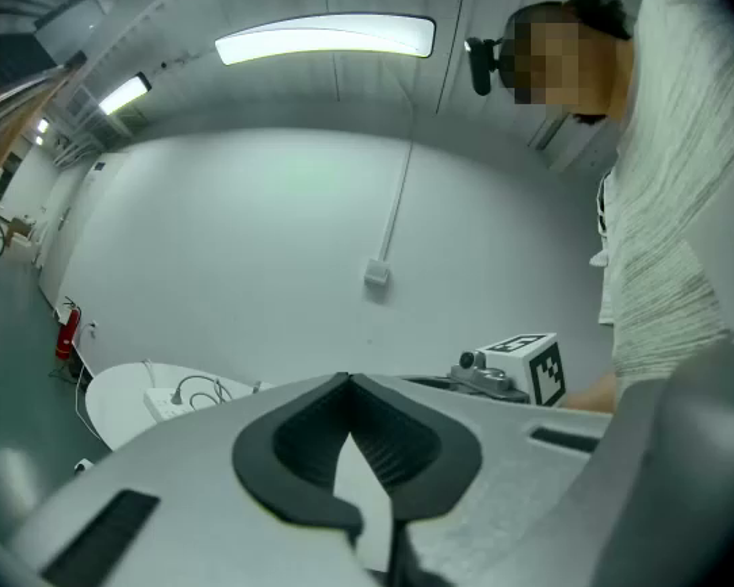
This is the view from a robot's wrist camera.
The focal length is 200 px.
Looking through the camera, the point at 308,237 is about 84.3 centimetres away.
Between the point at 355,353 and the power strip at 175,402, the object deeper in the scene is the point at 355,353.
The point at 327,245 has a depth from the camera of 83.6 centimetres.
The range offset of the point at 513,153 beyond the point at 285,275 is 18.0 centimetres.
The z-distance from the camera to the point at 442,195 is 89.6 centimetres.
